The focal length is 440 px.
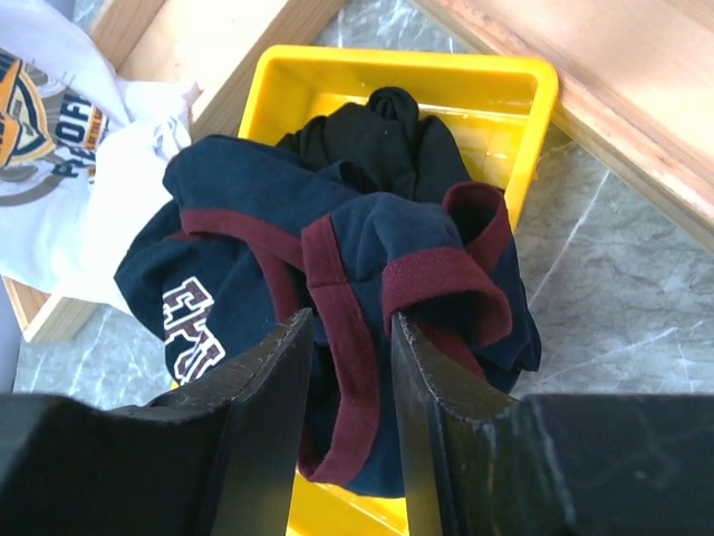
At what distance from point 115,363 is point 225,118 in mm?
322

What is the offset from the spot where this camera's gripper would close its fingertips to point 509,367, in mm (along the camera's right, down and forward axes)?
(82, 36, 85)

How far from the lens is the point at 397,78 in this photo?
33.7 centimetres

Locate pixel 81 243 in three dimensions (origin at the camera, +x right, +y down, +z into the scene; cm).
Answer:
(-30.4, -2.3, 46.5)

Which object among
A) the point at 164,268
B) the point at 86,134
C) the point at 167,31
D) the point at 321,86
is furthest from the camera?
the point at 167,31

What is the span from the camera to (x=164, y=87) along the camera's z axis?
0.505 metres

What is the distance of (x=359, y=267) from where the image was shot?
0.588ft

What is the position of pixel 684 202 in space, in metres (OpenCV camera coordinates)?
(0.178, -0.035, 0.242)

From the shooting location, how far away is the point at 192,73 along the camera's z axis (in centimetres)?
49.6

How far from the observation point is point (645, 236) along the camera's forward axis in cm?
29.2

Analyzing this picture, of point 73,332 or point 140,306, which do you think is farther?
point 73,332

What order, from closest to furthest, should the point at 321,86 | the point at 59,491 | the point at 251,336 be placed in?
the point at 59,491, the point at 251,336, the point at 321,86

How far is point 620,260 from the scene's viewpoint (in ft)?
0.975

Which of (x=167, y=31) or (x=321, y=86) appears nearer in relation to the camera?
(x=321, y=86)

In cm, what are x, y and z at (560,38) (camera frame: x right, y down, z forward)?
(14.5, -16.8, 32.2)

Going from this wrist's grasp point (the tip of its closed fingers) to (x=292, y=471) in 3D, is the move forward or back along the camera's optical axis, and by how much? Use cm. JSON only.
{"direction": "back", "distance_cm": 3.1}

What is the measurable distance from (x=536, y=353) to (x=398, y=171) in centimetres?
15.7

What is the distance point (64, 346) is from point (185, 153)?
1.296 feet

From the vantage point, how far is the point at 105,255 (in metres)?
0.460

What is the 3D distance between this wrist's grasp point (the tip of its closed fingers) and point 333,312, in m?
0.025

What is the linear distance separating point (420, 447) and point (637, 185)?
27.8 cm

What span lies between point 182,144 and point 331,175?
0.197 meters

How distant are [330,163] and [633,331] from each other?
24.9cm

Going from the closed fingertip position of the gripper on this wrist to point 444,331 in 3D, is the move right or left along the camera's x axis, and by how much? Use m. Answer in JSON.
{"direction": "right", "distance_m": 0.035}

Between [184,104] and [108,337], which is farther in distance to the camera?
[108,337]

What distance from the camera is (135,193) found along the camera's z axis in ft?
1.428

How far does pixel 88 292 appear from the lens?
47.9cm
